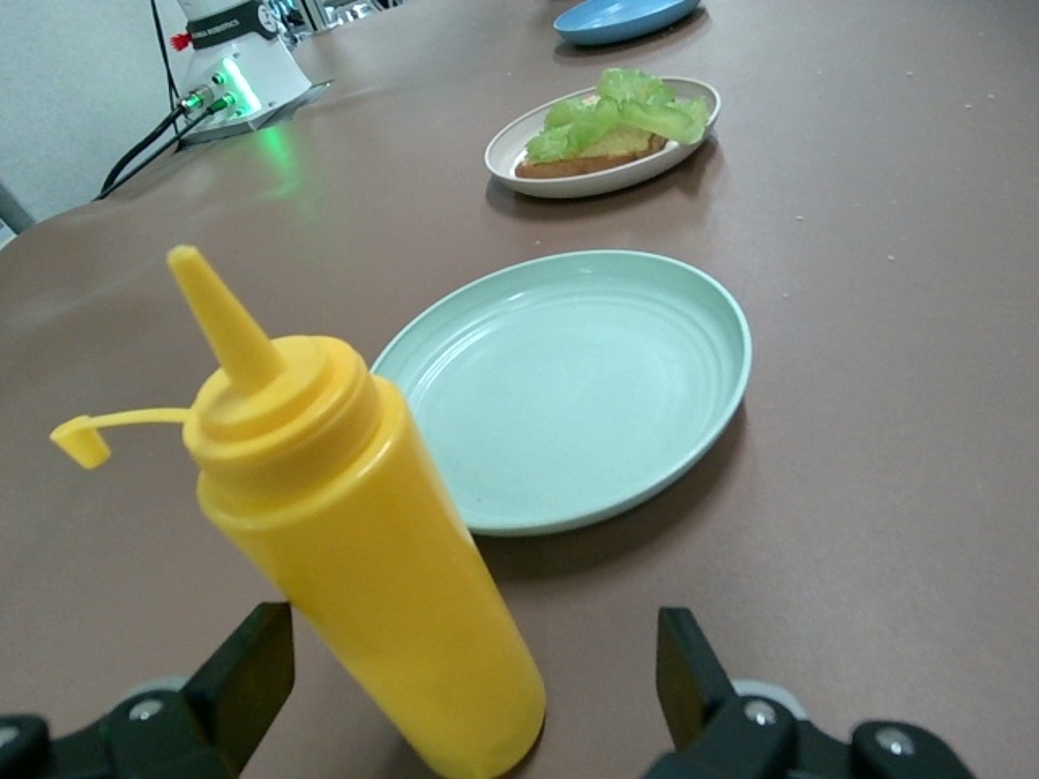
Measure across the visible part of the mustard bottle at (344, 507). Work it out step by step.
True span ≈ 4.2 cm
Endpoints: (277, 585), (415, 425)
Span in the image = sqrt((415 - 277)^2 + (585 - 425)^2) = 211 px
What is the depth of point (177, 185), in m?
0.84
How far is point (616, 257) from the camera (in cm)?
36.6
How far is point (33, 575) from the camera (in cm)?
33.8
